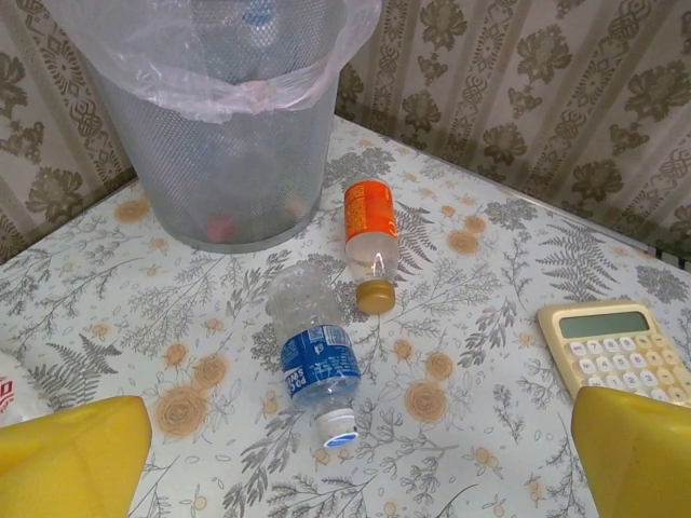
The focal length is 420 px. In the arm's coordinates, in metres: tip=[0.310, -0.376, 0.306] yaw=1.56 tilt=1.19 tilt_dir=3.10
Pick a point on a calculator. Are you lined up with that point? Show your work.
Calculator: at (621, 348)
Where the gripper would land, going straight down: below the image
Error right in the image ≈ 0.292 m
Error up in the image ≈ 0.179 m
Image right, in the arm's axes = (cos(yaw), sin(yaw)) = (cos(1.56), sin(1.56)) = (0.011, 1.000)
Image up, in the arm's axes = (-sin(yaw), cos(yaw)) = (-1.000, 0.011)
Move = error right × image right + error up × image up = 0.292 × (0.011, 1.000) + 0.179 × (-1.000, 0.011) = (-0.176, 0.294) m
New position = tip + move = (0.310, -0.376) + (-0.176, 0.294) = (0.134, -0.082) m
Distance to move = √((-0.176)² + 0.294²) = 0.343 m
Lined up (within 0.02 m)? 0.343 ≥ 0.02, so no
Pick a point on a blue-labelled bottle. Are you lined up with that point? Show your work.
Blue-labelled bottle: at (320, 366)
Where the gripper would land, going straight down: below the image
Error right in the image ≈ -0.010 m
Error up in the image ≈ 0.125 m
Image right, in the arm's axes = (cos(yaw), sin(yaw)) = (cos(1.56), sin(1.56)) = (0.011, 1.000)
Image up, in the arm's axes = (-sin(yaw), cos(yaw)) = (-1.000, 0.011)
Move = error right × image right + error up × image up = -0.010 × (0.011, 1.000) + 0.125 × (-1.000, 0.011) = (-0.125, -0.009) m
New position = tip + move = (0.310, -0.376) + (-0.125, -0.009) = (0.185, -0.385) m
Distance to move = √((-0.125)² + (-0.009)²) = 0.125 m
Lined up (within 0.02 m)? 0.125 ≥ 0.02, so no
